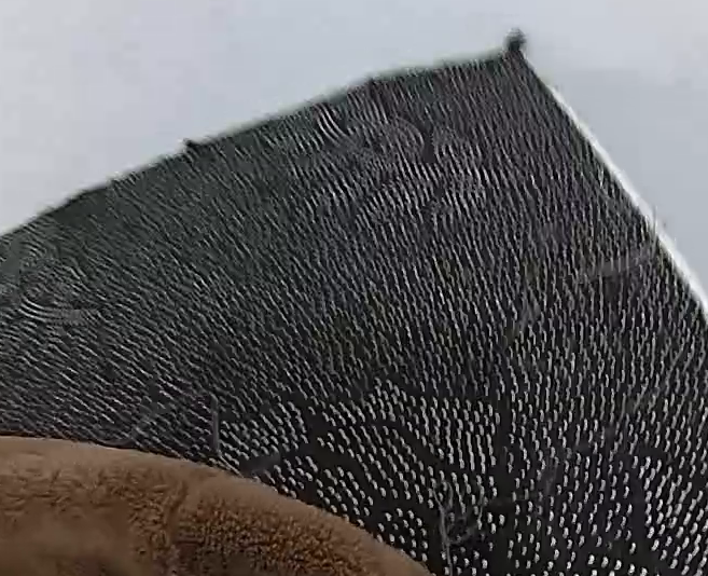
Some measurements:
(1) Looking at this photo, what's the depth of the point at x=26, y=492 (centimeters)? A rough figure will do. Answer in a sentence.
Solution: In camera coordinates, the point at x=26, y=492 has a depth of 14 cm.
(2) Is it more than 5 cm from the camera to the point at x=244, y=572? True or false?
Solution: True.
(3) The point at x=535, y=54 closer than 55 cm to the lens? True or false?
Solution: True.
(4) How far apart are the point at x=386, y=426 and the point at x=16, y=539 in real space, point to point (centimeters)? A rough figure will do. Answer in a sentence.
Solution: Going straight from the point at x=386, y=426 to the point at x=16, y=539 covers 10 cm.
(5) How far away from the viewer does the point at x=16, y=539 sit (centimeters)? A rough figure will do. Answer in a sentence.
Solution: The camera's distance to the point at x=16, y=539 comes out to 14 cm.
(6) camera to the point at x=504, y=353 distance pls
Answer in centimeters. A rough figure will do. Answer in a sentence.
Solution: The point at x=504, y=353 appears at a camera distance of 18 cm.
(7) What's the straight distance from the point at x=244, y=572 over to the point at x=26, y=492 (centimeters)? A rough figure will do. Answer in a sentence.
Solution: The actual distance between the point at x=244, y=572 and the point at x=26, y=492 is close to 6 cm.
